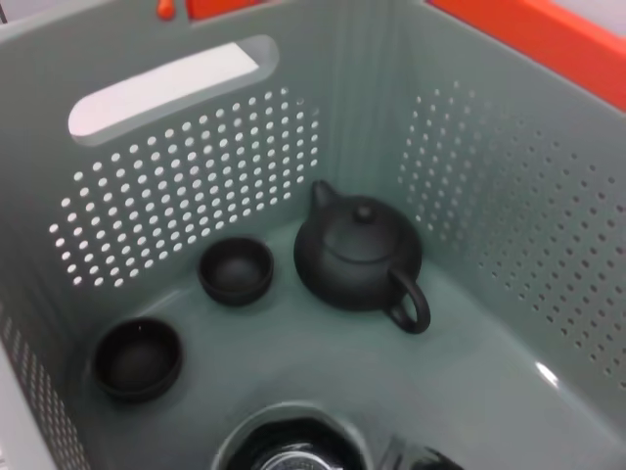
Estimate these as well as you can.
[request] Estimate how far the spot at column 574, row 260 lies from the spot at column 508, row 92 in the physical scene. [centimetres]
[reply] Approximately 9.3 centimetres
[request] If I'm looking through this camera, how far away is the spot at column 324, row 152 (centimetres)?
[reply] Approximately 39.3 centimetres
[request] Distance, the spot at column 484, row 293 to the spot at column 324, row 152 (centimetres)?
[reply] Approximately 13.7 centimetres
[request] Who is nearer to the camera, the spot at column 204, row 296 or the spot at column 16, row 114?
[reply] The spot at column 16, row 114
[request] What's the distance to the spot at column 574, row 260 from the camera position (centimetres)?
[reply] Approximately 30.6 centimetres
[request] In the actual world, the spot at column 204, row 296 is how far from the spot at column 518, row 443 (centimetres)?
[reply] Approximately 20.7 centimetres
